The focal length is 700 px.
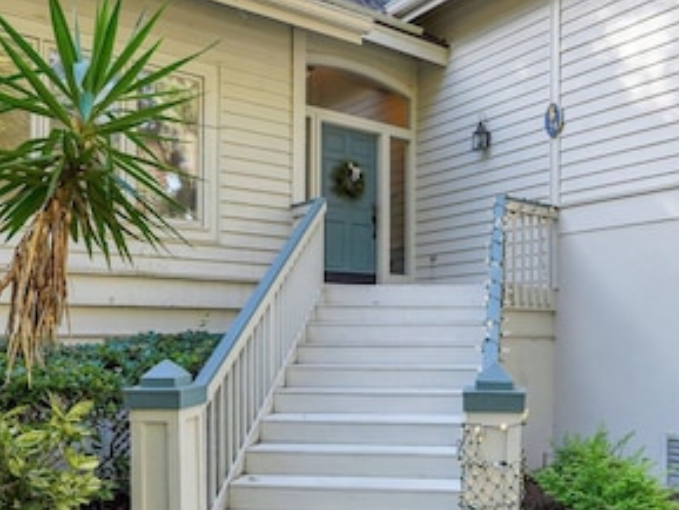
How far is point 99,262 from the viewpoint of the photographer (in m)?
6.74

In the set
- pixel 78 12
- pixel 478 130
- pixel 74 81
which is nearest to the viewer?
pixel 74 81

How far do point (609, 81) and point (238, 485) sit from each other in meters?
5.13

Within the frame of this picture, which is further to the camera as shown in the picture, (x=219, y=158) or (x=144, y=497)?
(x=219, y=158)

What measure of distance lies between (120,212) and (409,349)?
11.5 feet

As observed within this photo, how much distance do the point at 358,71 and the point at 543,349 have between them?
4.20 metres

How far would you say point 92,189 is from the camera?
2.67m

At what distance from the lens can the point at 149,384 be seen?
12.8 ft

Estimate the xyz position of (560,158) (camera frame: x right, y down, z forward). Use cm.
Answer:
(234, -99, 723)

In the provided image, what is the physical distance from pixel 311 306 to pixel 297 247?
0.75 metres

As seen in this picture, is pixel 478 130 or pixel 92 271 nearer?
pixel 92 271

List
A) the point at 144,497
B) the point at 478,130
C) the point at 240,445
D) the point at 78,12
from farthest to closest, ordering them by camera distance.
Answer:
the point at 478,130 → the point at 78,12 → the point at 240,445 → the point at 144,497

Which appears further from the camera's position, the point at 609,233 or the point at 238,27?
the point at 238,27

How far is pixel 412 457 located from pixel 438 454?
0.17 m

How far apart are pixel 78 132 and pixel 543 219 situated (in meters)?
5.39

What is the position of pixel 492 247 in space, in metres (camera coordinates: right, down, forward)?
(1.36, -0.05, 6.06)

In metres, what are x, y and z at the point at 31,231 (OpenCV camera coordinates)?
(-1.03, -0.06, 2.59)

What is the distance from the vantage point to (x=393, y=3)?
9.39 metres

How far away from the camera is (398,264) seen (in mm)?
9307

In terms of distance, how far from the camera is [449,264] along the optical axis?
867 cm

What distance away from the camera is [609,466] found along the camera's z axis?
4.21m

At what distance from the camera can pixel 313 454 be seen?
4551 mm

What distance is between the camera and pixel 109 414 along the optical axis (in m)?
4.95
